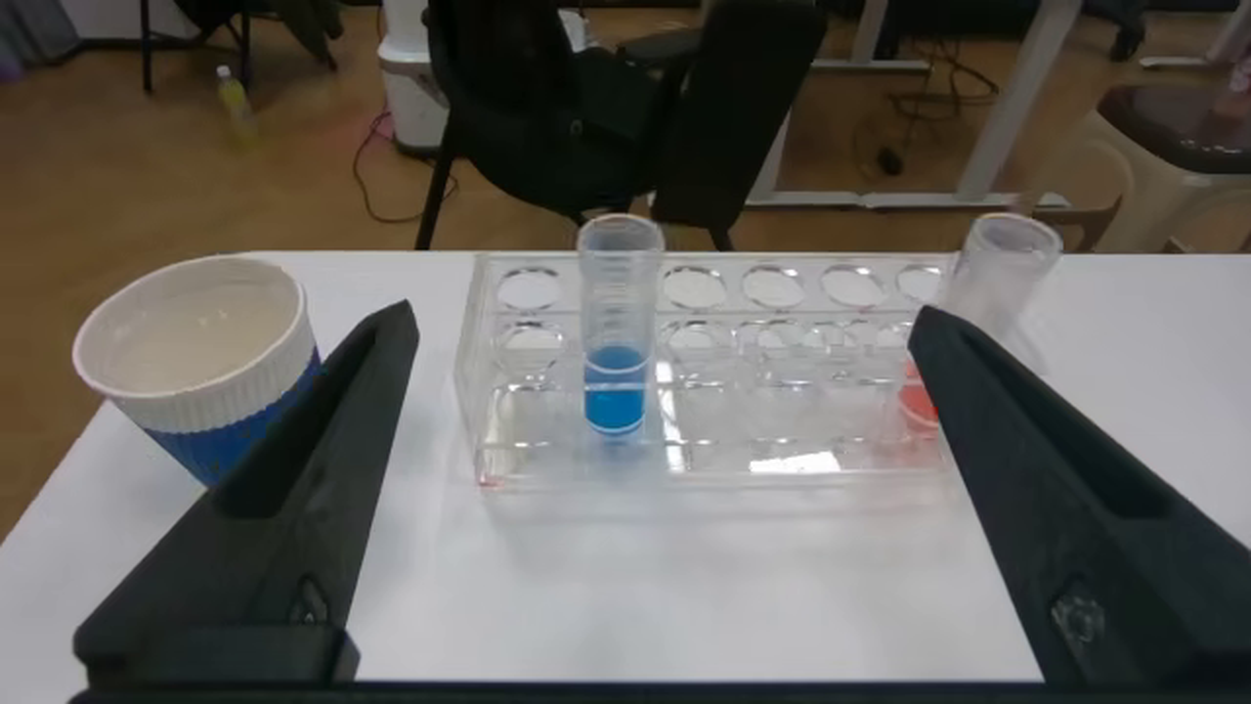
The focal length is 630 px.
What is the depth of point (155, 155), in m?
1.843
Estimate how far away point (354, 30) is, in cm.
256.2
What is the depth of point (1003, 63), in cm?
247.9
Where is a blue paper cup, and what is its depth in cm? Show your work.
Pixel: (196, 362)
Edges: (132, 421), (282, 270)
Size in pixels = sqrt((282 - 132)^2 + (421 - 270)^2) = 213 px
True size ≈ 7.4 cm
Distance = focal length * true size / size in pixels = 630 * 7.4 / 213 = 21.9 cm
